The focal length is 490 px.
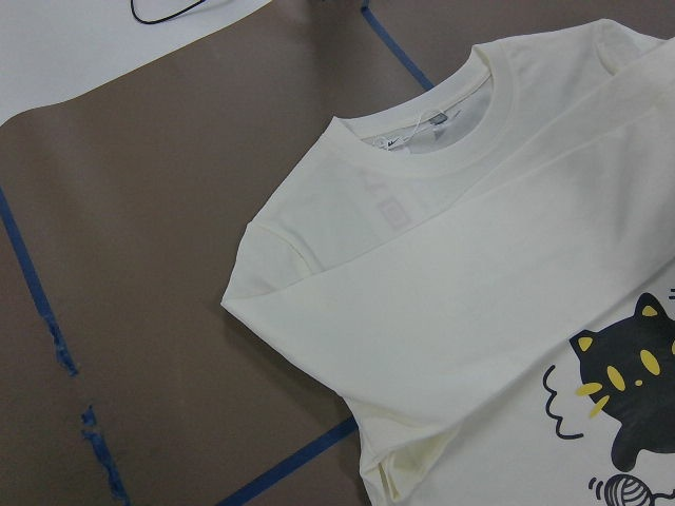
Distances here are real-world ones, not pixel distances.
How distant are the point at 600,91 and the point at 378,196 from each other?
0.24 meters

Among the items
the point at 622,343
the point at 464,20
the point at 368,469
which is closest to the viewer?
the point at 368,469

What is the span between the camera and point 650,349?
0.38 m

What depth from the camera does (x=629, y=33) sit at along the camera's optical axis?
49.7 centimetres

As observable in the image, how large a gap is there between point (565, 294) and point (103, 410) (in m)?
0.37

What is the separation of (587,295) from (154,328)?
347 mm

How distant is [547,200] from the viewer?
1.396ft

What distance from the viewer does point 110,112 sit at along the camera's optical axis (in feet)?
1.55

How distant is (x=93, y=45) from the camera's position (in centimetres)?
64.7

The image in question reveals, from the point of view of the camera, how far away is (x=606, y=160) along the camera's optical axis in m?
0.44

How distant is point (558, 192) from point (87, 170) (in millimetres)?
424

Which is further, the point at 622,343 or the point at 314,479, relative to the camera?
the point at 622,343

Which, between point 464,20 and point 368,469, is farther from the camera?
point 464,20

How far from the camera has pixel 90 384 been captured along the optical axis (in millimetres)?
377

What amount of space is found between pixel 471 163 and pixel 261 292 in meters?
0.22

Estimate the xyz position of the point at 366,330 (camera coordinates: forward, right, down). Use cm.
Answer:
(38.6, 2.2, 5.9)

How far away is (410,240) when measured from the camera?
41.5 cm

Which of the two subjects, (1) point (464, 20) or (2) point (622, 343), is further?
(1) point (464, 20)

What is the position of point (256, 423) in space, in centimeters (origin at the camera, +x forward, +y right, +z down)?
(36.5, -6.0, 12.4)

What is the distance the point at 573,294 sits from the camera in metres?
0.39

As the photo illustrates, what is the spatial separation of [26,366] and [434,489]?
32.4cm

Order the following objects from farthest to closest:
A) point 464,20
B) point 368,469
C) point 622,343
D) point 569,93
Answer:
1. point 464,20
2. point 569,93
3. point 622,343
4. point 368,469

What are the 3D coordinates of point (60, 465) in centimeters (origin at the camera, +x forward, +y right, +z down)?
(35.6, -20.2, 15.3)
